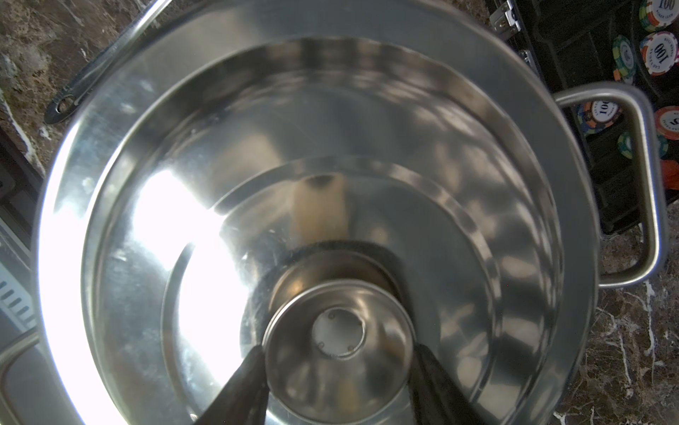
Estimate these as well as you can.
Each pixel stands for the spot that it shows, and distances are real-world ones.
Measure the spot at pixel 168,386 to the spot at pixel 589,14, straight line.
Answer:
0.434m
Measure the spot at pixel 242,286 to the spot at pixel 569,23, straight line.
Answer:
0.367m
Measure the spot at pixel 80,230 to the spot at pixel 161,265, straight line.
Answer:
0.032m
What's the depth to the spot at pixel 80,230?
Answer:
0.094m
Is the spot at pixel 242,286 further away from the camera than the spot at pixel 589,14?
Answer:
no
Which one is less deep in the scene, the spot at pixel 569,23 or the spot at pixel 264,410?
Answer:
the spot at pixel 264,410
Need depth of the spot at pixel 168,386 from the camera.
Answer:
0.104m
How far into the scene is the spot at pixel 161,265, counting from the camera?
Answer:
0.100m
